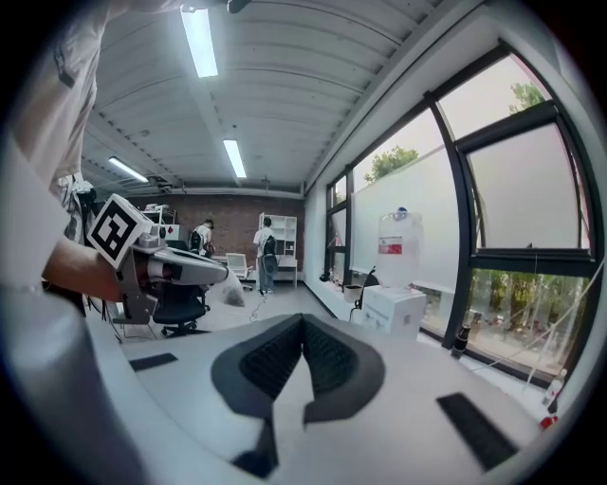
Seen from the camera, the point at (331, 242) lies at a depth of 3197 mm.
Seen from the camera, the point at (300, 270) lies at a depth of 4176 mm.
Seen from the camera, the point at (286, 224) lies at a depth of 3938 mm.
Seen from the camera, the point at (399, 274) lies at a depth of 732 mm.
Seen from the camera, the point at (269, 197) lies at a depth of 4009 mm.
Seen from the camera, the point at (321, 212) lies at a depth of 3295 mm.
